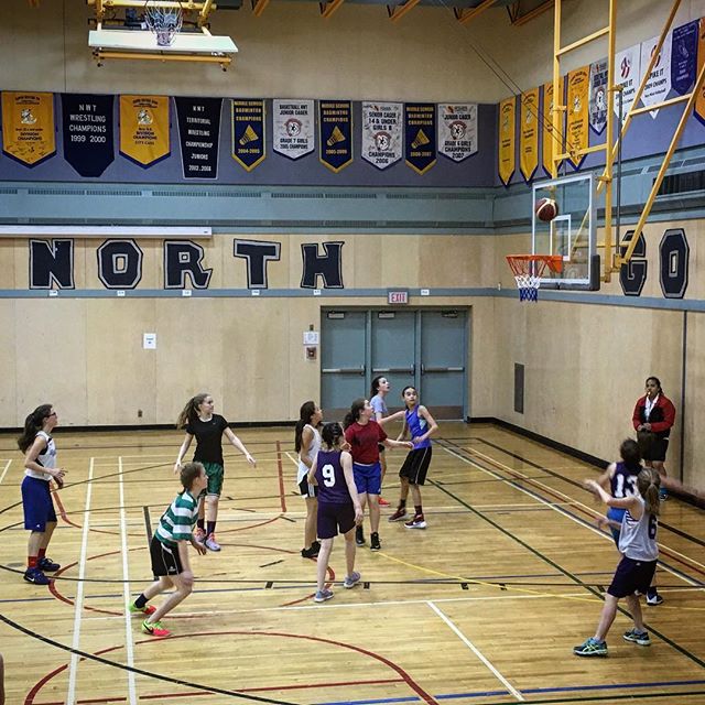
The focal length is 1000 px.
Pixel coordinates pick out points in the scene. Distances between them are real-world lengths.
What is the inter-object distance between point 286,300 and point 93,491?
794cm

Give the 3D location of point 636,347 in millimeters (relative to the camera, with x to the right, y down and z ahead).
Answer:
(4745, -83, 16688)

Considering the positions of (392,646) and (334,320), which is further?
(334,320)

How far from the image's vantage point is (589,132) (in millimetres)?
18094

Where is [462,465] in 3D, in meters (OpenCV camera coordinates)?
(2.00, 2.06, 18.19)

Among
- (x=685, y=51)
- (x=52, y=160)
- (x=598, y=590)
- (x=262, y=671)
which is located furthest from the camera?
(x=52, y=160)

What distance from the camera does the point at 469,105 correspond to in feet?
75.2

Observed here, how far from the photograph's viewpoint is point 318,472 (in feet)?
34.0

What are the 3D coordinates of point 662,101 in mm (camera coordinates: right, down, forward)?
(4891, -3953, 15734)

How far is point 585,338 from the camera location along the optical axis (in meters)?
18.5

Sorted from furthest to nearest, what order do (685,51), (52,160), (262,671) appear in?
(52,160)
(685,51)
(262,671)

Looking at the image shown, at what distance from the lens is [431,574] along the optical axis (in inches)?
449

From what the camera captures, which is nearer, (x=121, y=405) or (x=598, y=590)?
(x=598, y=590)

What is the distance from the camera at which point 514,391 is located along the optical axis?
22.1 m

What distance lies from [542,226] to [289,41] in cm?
792

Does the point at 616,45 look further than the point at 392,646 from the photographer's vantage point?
Yes

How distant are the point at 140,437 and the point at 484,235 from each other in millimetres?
9083

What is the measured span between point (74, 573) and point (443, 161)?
14.5 meters

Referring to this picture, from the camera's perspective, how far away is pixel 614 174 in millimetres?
17359

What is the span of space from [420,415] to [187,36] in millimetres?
8745

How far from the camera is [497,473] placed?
17.5 metres

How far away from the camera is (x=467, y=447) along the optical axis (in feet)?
66.0

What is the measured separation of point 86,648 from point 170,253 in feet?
45.5
